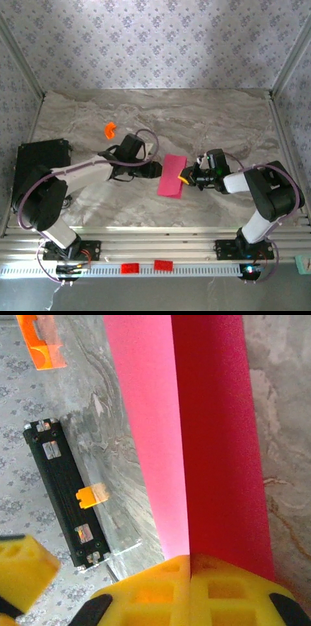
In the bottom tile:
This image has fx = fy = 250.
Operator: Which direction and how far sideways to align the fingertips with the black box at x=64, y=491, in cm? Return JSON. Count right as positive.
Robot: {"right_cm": -23.1}
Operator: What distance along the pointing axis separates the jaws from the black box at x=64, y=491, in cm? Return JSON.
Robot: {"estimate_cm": 34.4}
